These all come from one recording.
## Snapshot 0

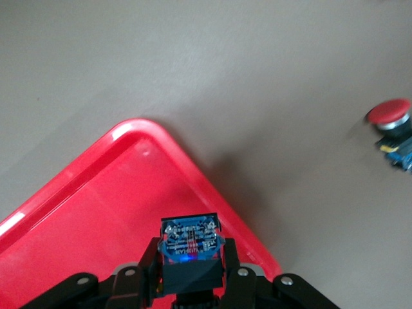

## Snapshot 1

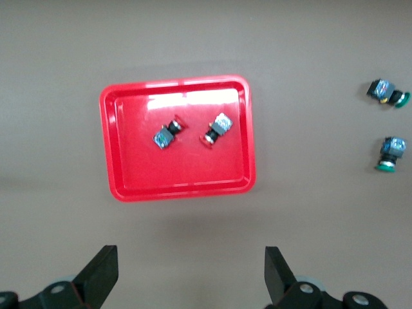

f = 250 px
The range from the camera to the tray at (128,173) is 59 centimetres.
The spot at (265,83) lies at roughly 57 centimetres from the camera.
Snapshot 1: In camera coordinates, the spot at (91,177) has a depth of 59 centimetres.
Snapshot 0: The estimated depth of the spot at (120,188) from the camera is 28 centimetres.
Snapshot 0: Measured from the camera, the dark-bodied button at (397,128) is 26 centimetres away.
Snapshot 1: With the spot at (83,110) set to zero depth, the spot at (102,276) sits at -44 centimetres.
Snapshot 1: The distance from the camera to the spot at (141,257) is 61 centimetres.
